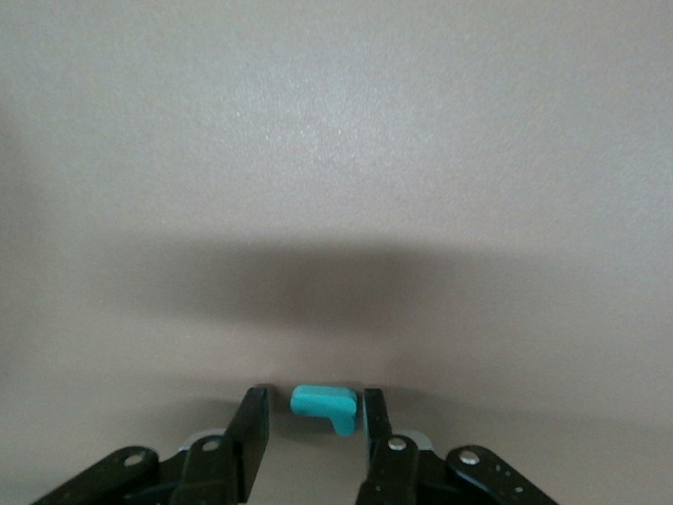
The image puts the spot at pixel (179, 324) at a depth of 6.1 inches.
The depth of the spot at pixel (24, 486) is 6.5 inches.
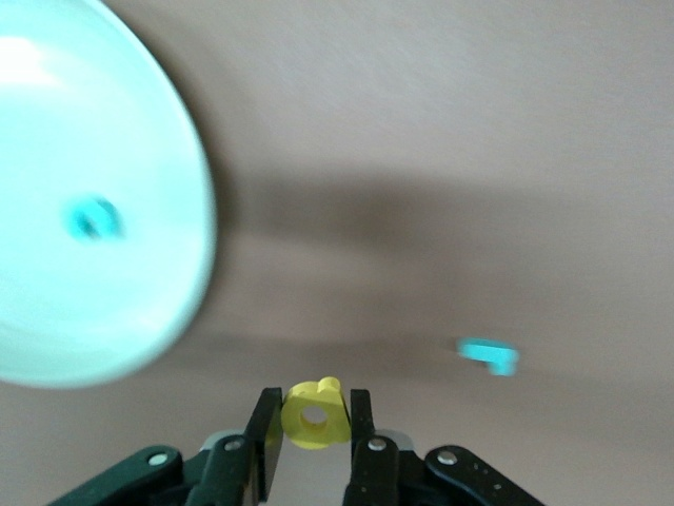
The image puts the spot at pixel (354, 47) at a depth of 7.0 inches.
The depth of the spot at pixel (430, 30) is 6.9 inches.
